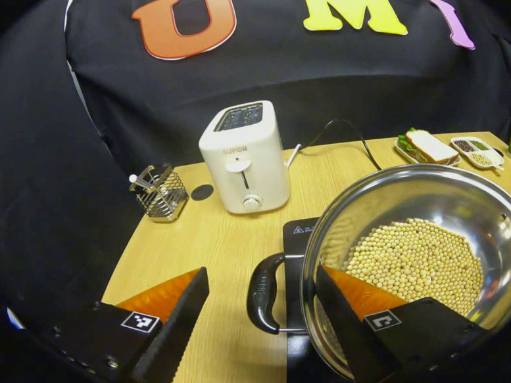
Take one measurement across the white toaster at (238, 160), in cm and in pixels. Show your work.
Physical span ≈ 11.1 cm
Opposite edges: (207, 167), (281, 151)
Span in pixels = √((281 - 207)² + (167 - 151)²) = 76 px
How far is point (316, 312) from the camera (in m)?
0.12
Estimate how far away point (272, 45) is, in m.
0.42
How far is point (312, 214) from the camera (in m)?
0.34
